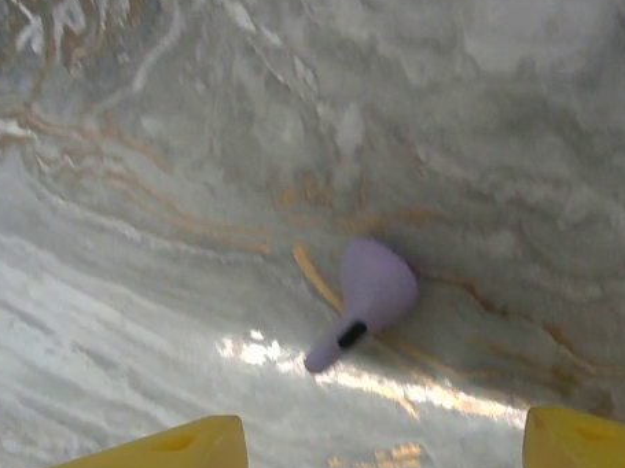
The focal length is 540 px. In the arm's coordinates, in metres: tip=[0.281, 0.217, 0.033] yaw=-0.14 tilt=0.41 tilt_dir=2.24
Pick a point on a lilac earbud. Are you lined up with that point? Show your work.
Lilac earbud: pixel (374, 295)
Where the gripper would land: (411, 387)
Offset right in the picture: about -0.004 m
Offset up in the picture: about 0.023 m
Picture right, in the arm's axes = (cos(yaw), sin(yaw)) = (cos(-0.14), sin(-0.14)) = (0.990, -0.140)
Picture up, in the arm's axes = (-sin(yaw), cos(yaw)) = (0.140, 0.990)
Move = offset right * picture right + offset up * picture up = -0.004 * (0.990, -0.140) + 0.023 * (0.140, 0.990) = (-0.001, 0.023) m
Goal = tip + move = (0.281, 0.217) + (-0.001, 0.023) = (0.280, 0.240) m
Distance to move = sqrt((-0.001)^2 + 0.023^2) = 0.023 m
Lined up (within 0.02 m)? 0.023 >= 0.02, so no
